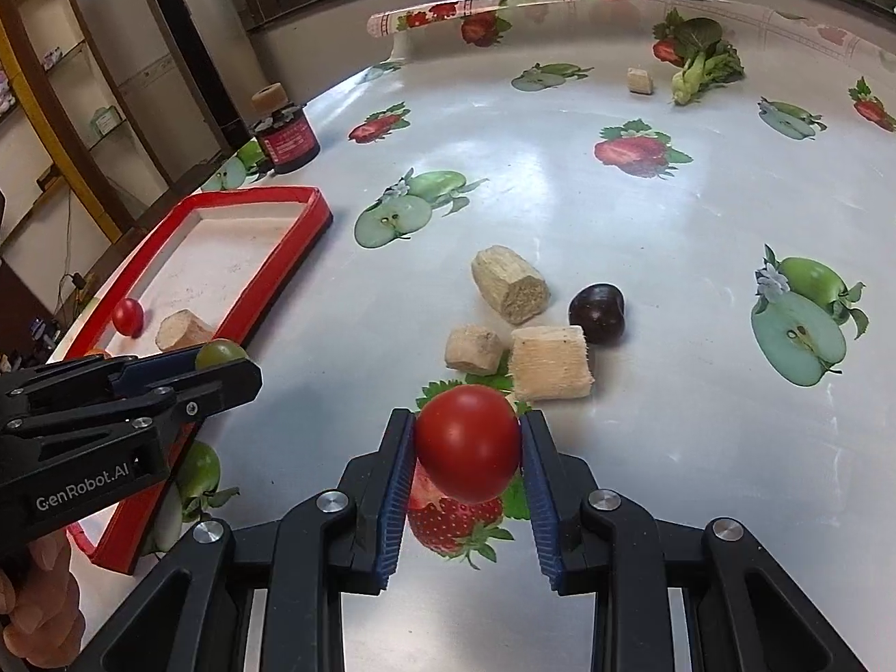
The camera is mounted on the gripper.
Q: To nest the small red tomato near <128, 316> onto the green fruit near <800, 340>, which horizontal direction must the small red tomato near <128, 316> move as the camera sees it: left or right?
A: Right
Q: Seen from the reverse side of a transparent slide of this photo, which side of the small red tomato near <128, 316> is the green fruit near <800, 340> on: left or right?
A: Left
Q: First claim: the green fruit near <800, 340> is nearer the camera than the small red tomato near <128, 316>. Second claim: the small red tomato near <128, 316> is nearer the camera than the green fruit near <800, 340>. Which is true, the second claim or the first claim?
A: The first claim
